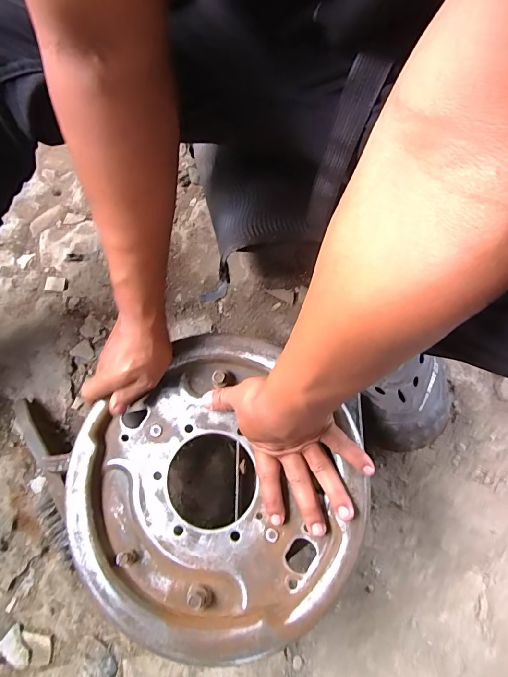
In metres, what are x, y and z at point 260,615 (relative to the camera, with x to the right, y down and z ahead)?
(0.005, 0.246, 0.342)

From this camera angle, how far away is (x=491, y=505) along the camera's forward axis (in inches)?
17.95

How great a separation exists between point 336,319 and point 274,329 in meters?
0.361

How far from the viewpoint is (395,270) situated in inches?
6.21

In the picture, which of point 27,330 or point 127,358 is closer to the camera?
point 127,358

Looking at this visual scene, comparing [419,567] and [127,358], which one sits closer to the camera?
[127,358]

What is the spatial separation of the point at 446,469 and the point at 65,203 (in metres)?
0.684

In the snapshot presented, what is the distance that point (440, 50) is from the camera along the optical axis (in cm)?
12.5

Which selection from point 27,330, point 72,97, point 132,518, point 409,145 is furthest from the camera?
point 27,330

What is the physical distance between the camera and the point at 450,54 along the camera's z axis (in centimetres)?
12.1

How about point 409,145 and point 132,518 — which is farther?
point 132,518

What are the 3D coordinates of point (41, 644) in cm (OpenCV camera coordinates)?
(-24.0, 34.5, 43.3)

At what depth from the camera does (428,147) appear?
5.53 inches

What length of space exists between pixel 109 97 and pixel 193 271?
32.2 centimetres

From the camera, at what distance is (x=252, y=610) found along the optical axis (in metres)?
0.345

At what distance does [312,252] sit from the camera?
0.568m

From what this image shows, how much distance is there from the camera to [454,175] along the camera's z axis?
135mm

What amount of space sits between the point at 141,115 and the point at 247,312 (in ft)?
1.037

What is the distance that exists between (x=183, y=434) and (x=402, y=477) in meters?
0.272

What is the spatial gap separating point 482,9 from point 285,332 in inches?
17.57

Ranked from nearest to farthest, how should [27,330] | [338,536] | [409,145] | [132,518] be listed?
[409,145] < [338,536] < [132,518] < [27,330]

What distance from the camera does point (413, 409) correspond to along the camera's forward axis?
431 millimetres

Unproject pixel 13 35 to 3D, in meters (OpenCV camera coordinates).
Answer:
(-0.190, -0.239, 0.304)
